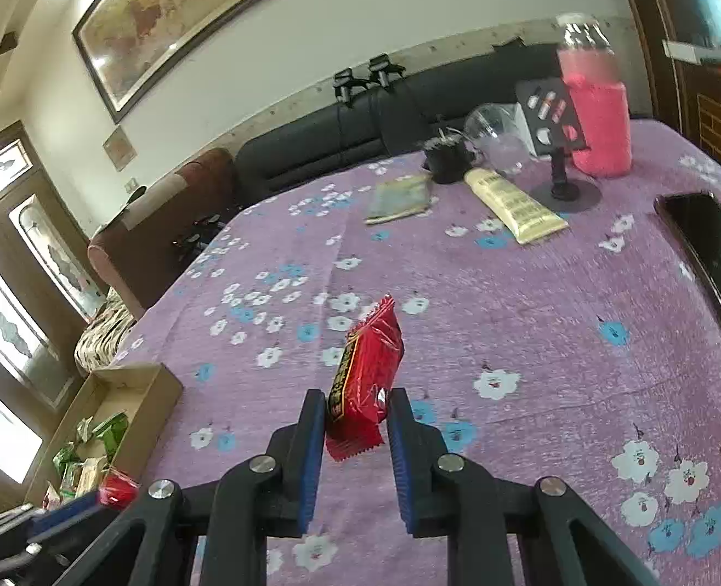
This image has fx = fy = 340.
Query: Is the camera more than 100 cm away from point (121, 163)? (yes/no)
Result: yes
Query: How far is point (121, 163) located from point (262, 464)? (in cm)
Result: 281 cm
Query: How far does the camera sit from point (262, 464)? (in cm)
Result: 7 cm
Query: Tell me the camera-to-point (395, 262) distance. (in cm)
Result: 32 cm
